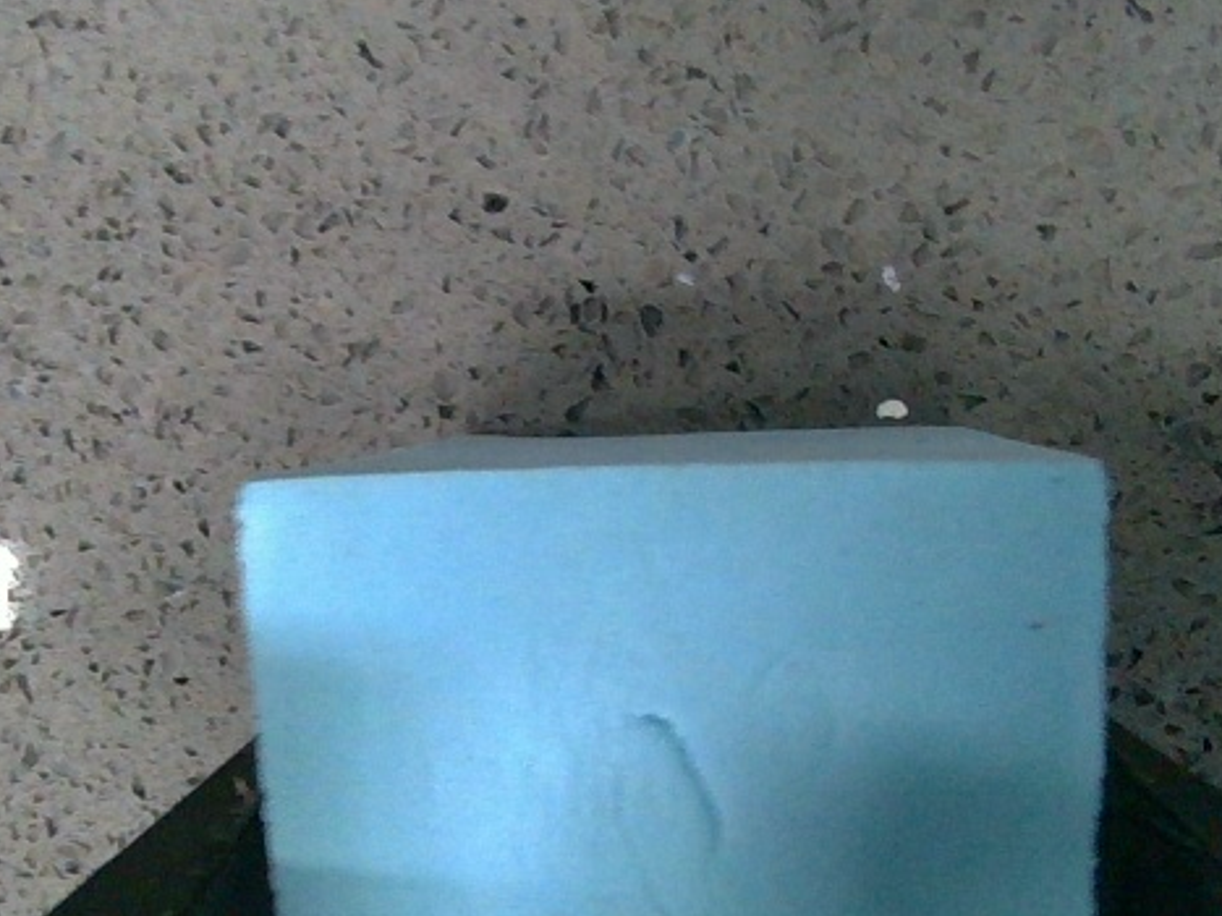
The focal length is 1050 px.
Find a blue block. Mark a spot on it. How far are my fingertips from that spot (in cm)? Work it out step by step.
Where the fingertips would meet: at (664, 728), depth ≈ 10.0 cm
Blue block: at (681, 755), depth ≈ 6.8 cm
Ahead = object depth − fingertip depth = 6.8 − 10.0 = -3.2 cm
Right of the fingertips ≈ -0.1 cm
Down from the fingertips ≈ -0.5 cm
Straight-line distance = √(ahead² + right² + down²) = √((-3.2)² + (-0.1)² + (-0.5)²) = 3.2 cm
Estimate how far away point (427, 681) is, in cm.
7.1
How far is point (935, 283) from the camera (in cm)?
11.6
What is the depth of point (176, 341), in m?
0.133
